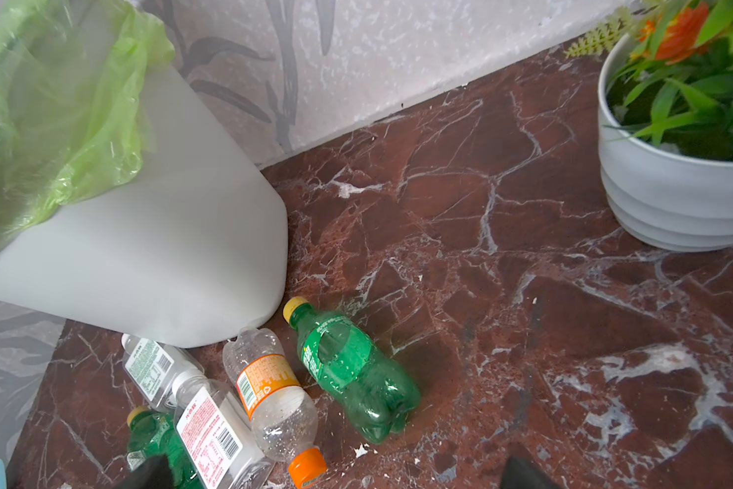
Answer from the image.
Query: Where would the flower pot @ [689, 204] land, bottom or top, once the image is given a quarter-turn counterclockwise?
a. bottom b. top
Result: b
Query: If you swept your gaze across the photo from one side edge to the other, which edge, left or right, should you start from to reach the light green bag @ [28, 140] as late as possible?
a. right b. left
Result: a
